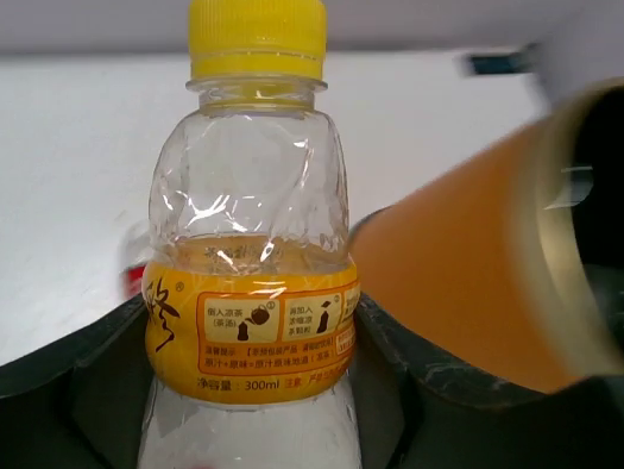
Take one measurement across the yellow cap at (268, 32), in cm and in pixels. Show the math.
Real span ≈ 3.3 cm
Opposite edges: (189, 32), (325, 32)
Apparent span = 325 - 189 = 136 px
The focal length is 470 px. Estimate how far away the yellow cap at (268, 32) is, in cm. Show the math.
Depth = focal length · real span / apparent span = 470 · 3.3 / 136 = 11.4 cm
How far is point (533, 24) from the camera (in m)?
0.65
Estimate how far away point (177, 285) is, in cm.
10.7
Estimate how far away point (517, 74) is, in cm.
67.9
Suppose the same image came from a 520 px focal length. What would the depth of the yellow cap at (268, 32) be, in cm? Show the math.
Depth = focal length · real span / apparent span = 520 · 3.3 / 136 = 12.6 cm
